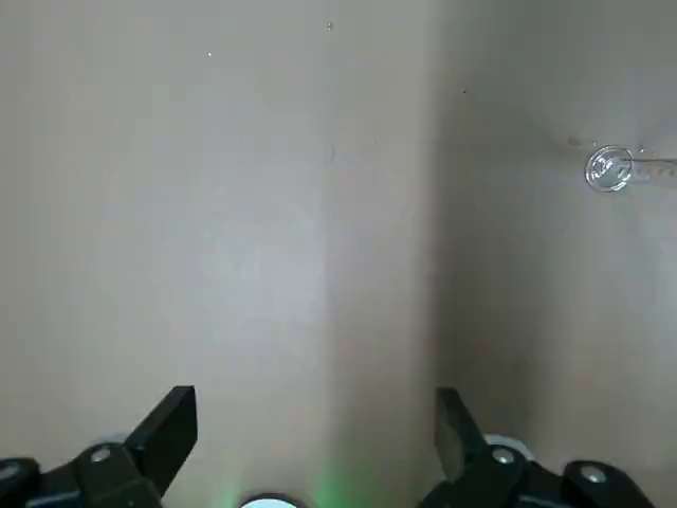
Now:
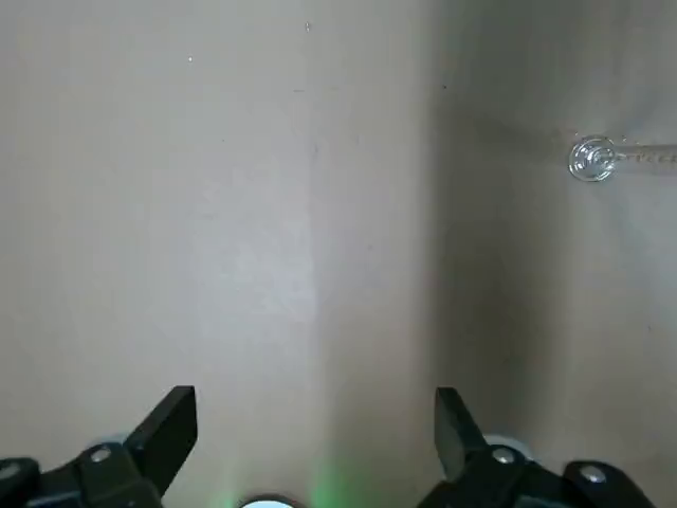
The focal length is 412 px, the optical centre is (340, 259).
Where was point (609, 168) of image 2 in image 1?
[626, 179]
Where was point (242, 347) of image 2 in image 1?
[248, 347]
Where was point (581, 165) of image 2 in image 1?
[598, 175]
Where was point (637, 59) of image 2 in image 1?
[659, 70]
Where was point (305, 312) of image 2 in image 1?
[313, 314]
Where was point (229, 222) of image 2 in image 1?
[239, 221]
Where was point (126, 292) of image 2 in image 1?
[132, 288]
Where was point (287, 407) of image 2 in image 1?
[291, 408]
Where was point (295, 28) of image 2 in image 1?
[313, 26]
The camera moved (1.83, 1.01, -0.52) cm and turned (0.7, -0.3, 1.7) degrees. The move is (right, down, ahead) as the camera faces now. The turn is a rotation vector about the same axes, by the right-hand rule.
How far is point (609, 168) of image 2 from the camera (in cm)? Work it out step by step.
Match in image 1: (626, 179)
Lens distortion: small
Corrected for the turn = (626, 179) rotated by (-0.7, 0.3, -1.7) degrees = (626, 175)
Disparity in x = 626 - 609 = 17 px
Pixels from centre = 626 - 340 = 286 px
Depth = (focal length × move right - pixels from centre × move ahead) / disparity = (412 × 1.83 - 286 × (-0.52)) / 17 = (753.96 - (-148.72)) / 17 = 902.68 / 17 = 53.1 cm
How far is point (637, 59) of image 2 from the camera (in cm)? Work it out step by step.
Match in image 1: (659, 70)
Lens distortion: small
Corrected for the turn = (659, 70) rotated by (-0.7, 0.3, -1.7) degrees = (655, 66)
Disparity in x = 655 - 637 = 18 px
Pixels from centre = 655 - 340 = 315 px
Depth = (focal length × move right - pixels from centre × move ahead) / disparity = (412 × 1.83 - 315 × (-0.52)) / 18 = (753.96 - (-163.8)) / 18 = 917.76 / 18 = 51.0 cm
